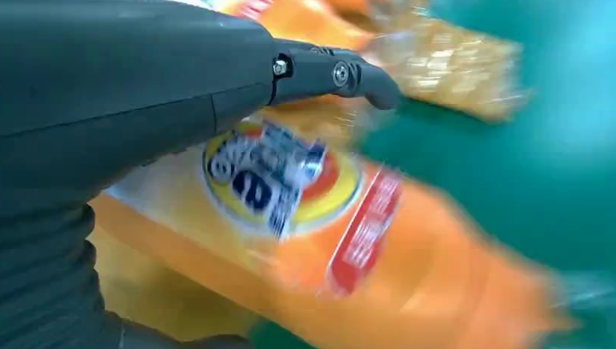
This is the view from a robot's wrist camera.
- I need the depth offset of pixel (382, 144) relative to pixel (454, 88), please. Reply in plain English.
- That's about -3.7 cm.
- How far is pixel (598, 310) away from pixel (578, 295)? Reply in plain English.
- Close to 1.0 cm.
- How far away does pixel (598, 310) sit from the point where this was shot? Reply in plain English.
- Maybe 17.0 cm.
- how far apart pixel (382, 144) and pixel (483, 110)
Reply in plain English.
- roughly 10.2 cm
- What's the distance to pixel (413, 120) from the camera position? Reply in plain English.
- Around 26.4 cm.
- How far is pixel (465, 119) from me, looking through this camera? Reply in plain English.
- It's roughly 26.9 cm from the lens.
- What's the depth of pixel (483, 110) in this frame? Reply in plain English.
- Maybe 27.1 cm.
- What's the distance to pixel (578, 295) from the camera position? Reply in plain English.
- I'd estimate 17.5 cm.
